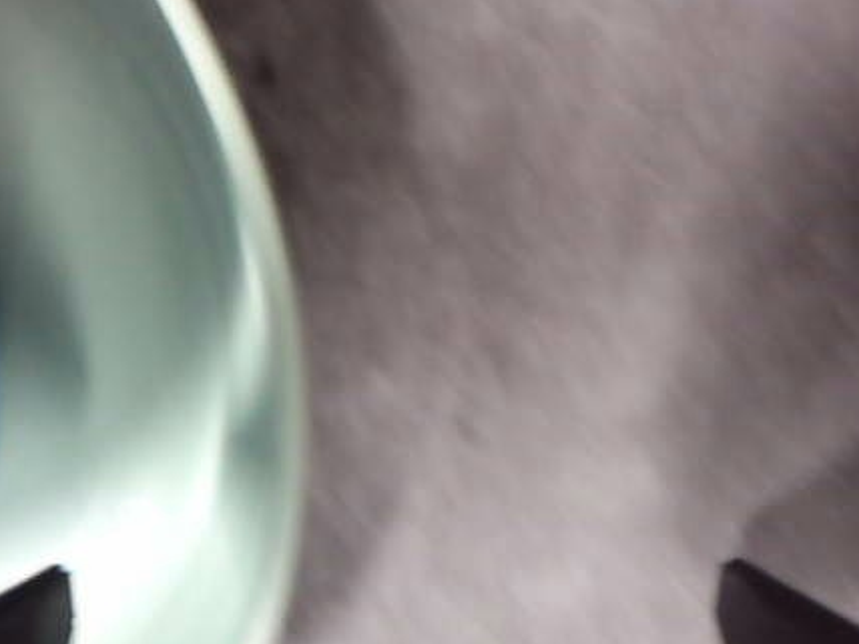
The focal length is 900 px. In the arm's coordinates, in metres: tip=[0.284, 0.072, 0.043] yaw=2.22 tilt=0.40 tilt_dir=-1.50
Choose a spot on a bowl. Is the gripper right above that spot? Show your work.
Bowl: pixel (31, 27)
Where the gripper would land: (439, 546)
Error right in the picture ≈ -0.065 m
Error up in the picture ≈ 0.078 m
Picture right, in the arm's axes = (cos(yaw), sin(yaw)) = (cos(2.22), sin(2.22)) = (-0.605, 0.797)
Picture up, in the arm's axes = (-sin(yaw), cos(yaw)) = (-0.797, -0.605)
Move = error right × picture right + error up × picture up = -0.065 × (-0.605, 0.797) + 0.078 × (-0.797, -0.605) = (-0.023, -0.099) m
Goal = tip + move = (0.284, 0.072) + (-0.023, -0.099) = (0.261, -0.027) m
Length of the move = √((-0.023)² + (-0.099)²) = 0.102 m
Lined up (within 0.02 m)? 0.102 ≥ 0.02, so no
